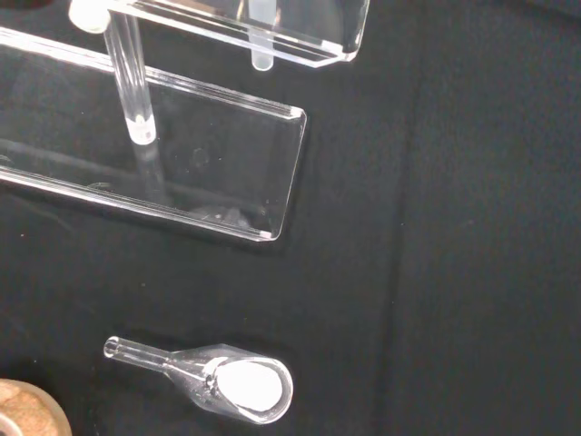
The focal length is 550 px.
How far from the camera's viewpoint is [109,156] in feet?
1.151

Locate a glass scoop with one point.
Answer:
(221, 382)

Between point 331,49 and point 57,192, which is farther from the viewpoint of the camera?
point 57,192

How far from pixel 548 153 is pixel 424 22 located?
0.446 ft

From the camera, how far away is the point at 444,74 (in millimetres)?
416

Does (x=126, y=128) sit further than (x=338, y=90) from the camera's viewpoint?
No

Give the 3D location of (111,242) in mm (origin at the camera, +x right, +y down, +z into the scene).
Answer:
(-109, 14, 334)

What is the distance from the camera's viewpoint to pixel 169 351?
31.6 cm

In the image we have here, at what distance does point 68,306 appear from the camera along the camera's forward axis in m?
0.319

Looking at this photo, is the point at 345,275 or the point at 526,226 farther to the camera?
the point at 526,226

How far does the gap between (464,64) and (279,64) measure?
0.466 ft

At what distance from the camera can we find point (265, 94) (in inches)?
15.14

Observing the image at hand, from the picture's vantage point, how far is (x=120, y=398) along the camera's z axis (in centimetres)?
30.8

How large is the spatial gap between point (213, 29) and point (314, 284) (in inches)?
7.80

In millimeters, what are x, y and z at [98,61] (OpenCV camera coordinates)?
(-129, -105, 370)

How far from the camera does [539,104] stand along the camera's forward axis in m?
0.421

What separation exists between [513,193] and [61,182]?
0.301 meters

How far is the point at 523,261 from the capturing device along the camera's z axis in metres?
0.377
